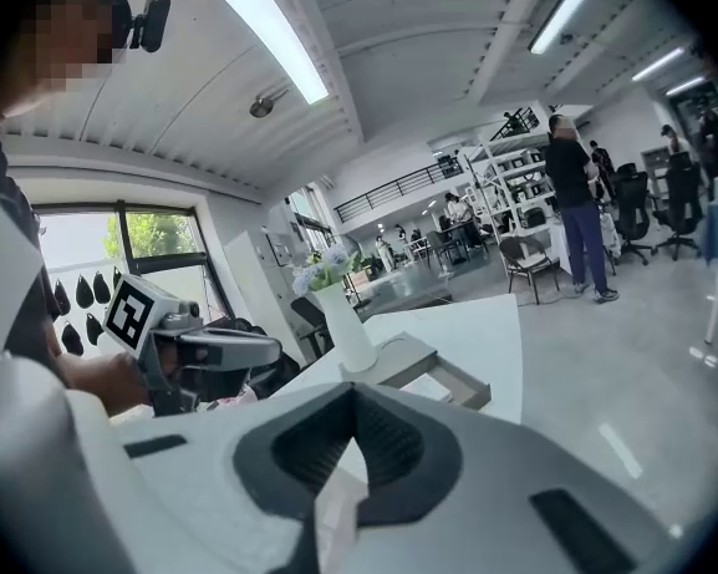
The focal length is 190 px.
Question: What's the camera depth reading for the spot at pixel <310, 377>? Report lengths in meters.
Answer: It's 0.634m away.

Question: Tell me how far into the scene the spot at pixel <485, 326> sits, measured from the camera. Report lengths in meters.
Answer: Close to 0.491m.

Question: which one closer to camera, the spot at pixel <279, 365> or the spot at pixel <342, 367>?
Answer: The spot at pixel <342, 367> is closer.

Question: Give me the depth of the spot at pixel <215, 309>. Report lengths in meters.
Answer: Looks like 1.944m.

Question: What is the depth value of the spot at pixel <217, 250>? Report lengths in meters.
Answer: It's roughly 1.856m from the lens.

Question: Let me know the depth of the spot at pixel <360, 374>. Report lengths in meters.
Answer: The spot at pixel <360, 374> sits about 0.453m away.

